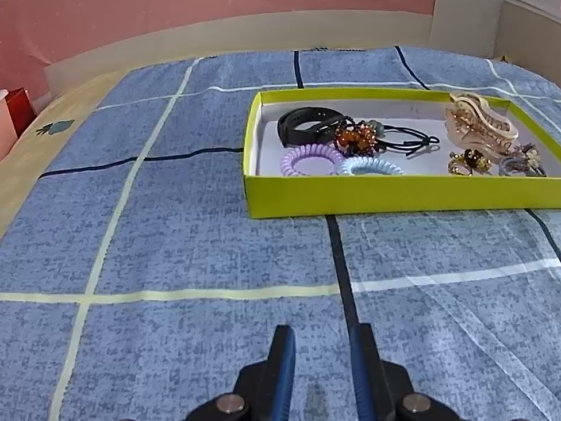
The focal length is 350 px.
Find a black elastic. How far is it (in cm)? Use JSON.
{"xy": [298, 117], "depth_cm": 32.1}
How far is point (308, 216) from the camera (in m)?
0.236
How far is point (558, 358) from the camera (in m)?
0.161
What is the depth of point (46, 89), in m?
1.166
